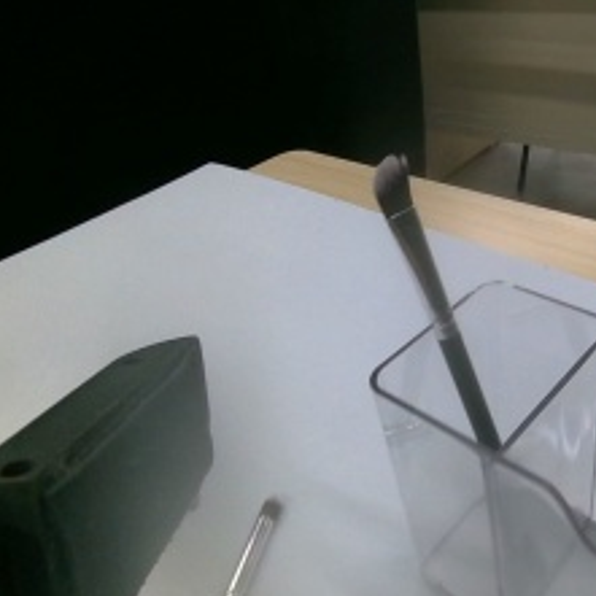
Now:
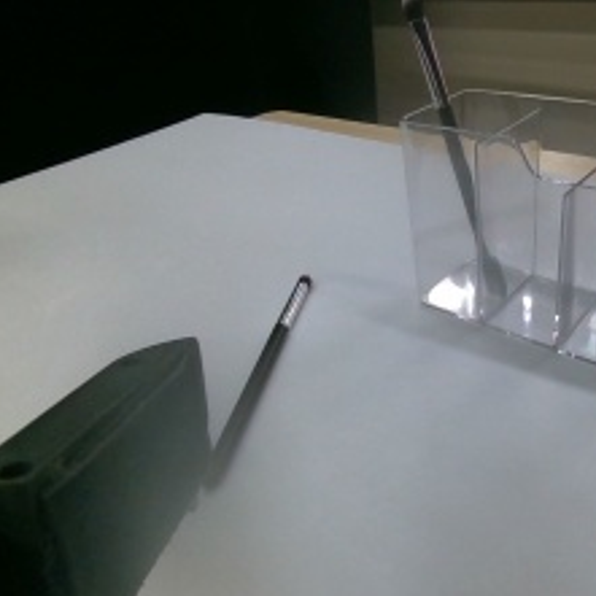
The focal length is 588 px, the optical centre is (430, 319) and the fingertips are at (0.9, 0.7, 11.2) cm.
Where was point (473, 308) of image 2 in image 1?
out of view
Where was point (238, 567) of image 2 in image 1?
out of view
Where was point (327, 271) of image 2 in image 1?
[303, 479]
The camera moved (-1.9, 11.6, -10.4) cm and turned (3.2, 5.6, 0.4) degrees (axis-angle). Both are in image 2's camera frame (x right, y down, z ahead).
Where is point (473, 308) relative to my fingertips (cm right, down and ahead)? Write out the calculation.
Same point in image 1: out of view, so can't triangulate
Estimated depth ≈ 29.8 cm
Right of the camera = (x - centre x) × depth / focal length = (473 - 430) × 29.8 / 588 = 2.2 cm
Down from the camera = (y - centre y) × depth / focal length = (308 - 319) × 29.8 / 588 = -0.6 cm
Offset = (right, down, depth) - fingertips = (2.2, -0.6, 29.8) - (0.9, 0.7, 11.2) = (1.3, -1.3, 18.6) cm
Between the fingers? no
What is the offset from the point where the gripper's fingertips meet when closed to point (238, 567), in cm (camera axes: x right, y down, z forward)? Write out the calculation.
Same point in image 1: out of view, so can't triangulate
Estimated depth ≈ 19.8 cm
Right of the camera = (x - centre x) × depth / focal length = (238 - 430) × 19.8 / 588 = -6.5 cm
Down from the camera = (y - centre y) × depth / focal length = (567 - 319) × 19.8 / 588 = 8.4 cm
Offset = (right, down, depth) - fingertips = (-6.5, 8.4, 19.8) - (0.9, 0.7, 11.2) = (-7.4, 7.7, 8.6) cm
Between the fingers? no
